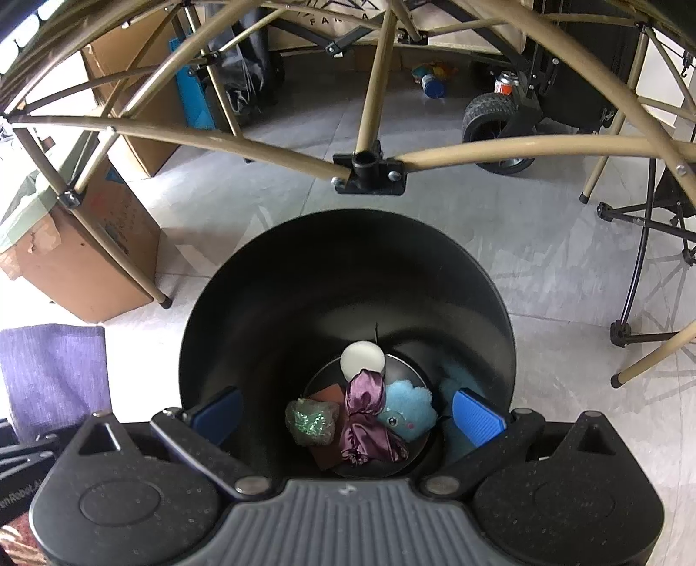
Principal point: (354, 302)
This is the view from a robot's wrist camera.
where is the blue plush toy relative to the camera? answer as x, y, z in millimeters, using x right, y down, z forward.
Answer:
(74, 123, 399)
